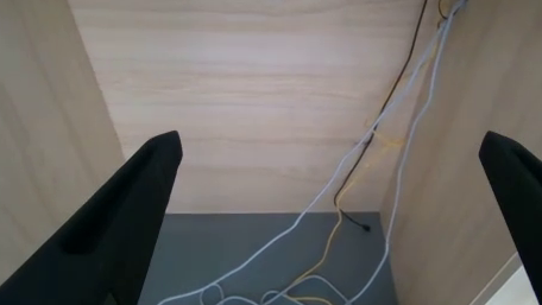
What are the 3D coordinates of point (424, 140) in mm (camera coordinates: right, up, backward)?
(389, 28, -975)

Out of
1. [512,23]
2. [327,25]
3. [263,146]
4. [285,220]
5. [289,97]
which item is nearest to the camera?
[512,23]

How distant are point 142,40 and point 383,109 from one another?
0.609 m

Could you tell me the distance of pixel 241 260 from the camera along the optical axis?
4.091 feet

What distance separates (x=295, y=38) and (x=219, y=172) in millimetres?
491

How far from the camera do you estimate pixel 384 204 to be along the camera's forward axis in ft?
4.219

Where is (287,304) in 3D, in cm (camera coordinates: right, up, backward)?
(5.1, -44.6, -115.9)

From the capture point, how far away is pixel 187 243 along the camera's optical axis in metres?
1.289

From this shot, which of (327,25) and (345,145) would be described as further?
(345,145)

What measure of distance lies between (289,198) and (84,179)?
61.3 centimetres

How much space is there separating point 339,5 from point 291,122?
1.116 ft

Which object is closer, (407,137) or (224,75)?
(224,75)

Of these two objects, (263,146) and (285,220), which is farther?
(285,220)

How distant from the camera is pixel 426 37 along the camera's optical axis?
88.1 centimetres

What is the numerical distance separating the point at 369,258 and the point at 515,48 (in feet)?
2.605

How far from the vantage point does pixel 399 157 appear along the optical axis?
1.149 meters

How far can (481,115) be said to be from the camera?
73.2cm

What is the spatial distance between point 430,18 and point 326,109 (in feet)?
1.099

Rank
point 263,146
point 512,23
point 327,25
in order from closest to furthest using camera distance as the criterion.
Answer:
point 512,23, point 327,25, point 263,146

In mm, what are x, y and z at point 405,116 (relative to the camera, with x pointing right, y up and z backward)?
(364, 93, -1048)

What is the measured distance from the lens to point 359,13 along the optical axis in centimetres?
86.5

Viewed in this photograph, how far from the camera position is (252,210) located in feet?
4.429

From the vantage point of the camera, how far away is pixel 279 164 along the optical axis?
1.192 meters
